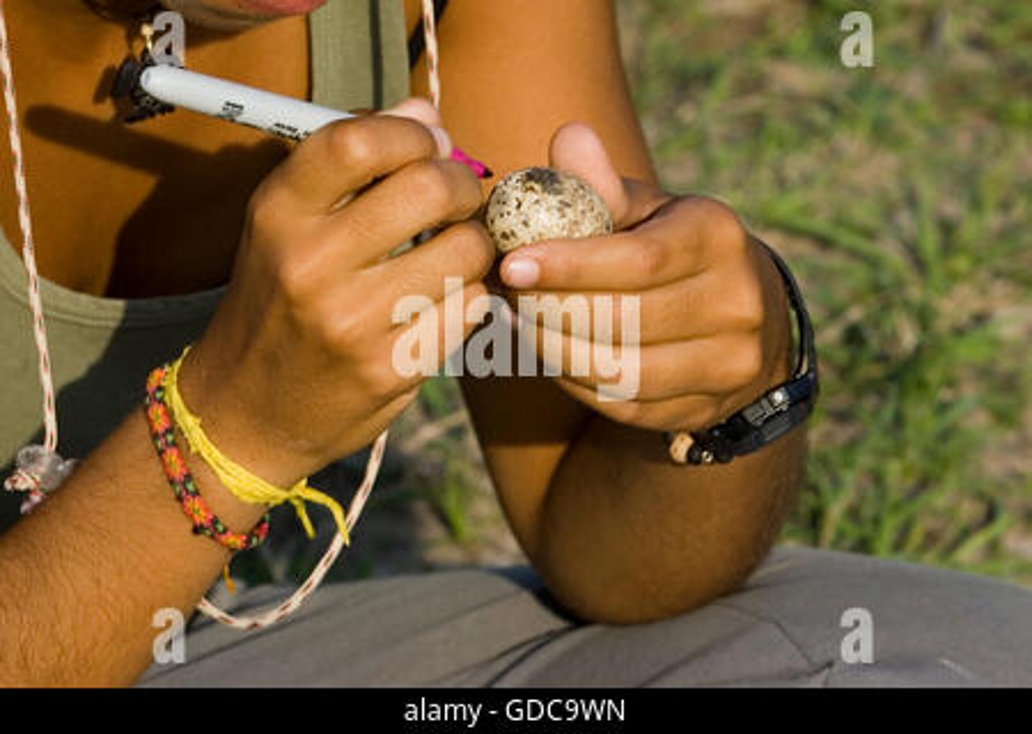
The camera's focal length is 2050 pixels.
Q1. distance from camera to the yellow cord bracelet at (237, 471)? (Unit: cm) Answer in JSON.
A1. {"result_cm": 63.0}

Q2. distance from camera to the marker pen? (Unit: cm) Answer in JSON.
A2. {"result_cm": 61.2}

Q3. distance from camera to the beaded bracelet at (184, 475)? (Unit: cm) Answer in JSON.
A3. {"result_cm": 63.3}

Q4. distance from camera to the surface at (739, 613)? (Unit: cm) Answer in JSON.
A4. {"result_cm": 79.1}

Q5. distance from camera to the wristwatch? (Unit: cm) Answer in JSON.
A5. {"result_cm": 72.6}

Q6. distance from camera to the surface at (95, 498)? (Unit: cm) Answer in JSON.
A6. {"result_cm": 64.9}

